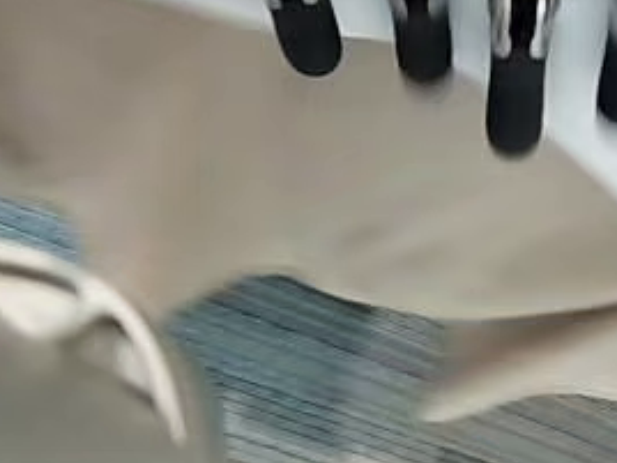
Q1. Give me the depth of pixel (576,185). Roughly is fine.
A1. 8 inches

Q2. What's the camera depth reading for pixel (590,24)? Roughly is fine.
A2. 5 inches

Q3. How far is pixel (588,162) from me, looking through this camera? Roughly is fine.
A3. 6 inches

Q4. What's the distance from my viewpoint to pixel (385,24)? Roughly is fine.
A4. 6 inches

Q5. Which of pixel (583,132) or pixel (383,79) is the shorter distance from the camera?
A5. Pixel (583,132)

Q6. Say the depth of pixel (555,118). Roughly is fine.
A6. 6 inches

